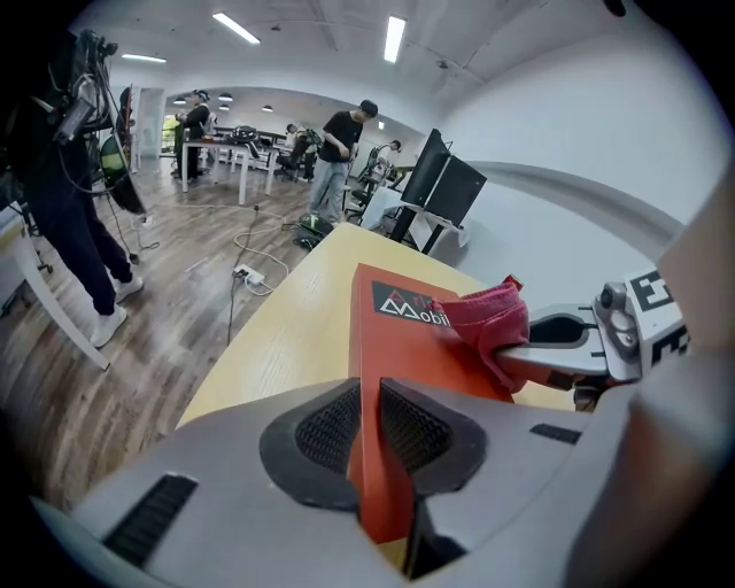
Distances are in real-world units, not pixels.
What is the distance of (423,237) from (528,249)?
189.2cm

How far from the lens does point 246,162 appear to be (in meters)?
1.475

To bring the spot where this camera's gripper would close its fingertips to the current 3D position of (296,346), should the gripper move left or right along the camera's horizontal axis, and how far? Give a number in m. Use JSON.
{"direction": "left", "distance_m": 0.075}

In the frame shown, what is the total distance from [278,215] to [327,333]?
7.541 feet

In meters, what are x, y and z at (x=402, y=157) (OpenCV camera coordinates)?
(0.892, -3.626, 3.921)

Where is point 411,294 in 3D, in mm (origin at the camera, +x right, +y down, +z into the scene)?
(53, 2, 213)

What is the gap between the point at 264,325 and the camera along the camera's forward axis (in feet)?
0.494

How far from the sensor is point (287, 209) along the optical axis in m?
2.149

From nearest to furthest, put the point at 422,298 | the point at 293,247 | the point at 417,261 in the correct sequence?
the point at 422,298
the point at 417,261
the point at 293,247

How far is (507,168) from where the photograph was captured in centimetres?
111.8

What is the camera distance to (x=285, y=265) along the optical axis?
1.317 m

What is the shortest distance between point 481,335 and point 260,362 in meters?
0.191

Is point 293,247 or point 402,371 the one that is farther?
point 293,247

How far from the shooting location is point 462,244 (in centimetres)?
141.5

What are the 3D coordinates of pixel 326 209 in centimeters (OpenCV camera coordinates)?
(-70.4, -138.4, 267.1)

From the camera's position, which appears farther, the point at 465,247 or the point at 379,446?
the point at 465,247

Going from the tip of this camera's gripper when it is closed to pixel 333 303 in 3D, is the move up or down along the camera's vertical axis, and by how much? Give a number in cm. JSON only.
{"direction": "up", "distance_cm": 4.0}

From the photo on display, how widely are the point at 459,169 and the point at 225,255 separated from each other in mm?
1937

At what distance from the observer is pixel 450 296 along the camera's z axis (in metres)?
0.250

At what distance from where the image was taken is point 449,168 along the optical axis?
3.524 feet

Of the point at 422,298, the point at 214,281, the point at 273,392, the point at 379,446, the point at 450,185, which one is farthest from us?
the point at 450,185

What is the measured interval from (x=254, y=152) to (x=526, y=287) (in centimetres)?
283.9

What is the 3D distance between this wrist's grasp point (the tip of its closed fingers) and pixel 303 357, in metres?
0.075

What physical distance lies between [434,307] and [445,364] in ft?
0.251

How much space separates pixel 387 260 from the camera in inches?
14.43

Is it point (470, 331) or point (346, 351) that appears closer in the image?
point (470, 331)

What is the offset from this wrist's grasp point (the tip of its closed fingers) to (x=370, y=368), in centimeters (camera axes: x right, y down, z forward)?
(-0.7, 0.1, 1.0)
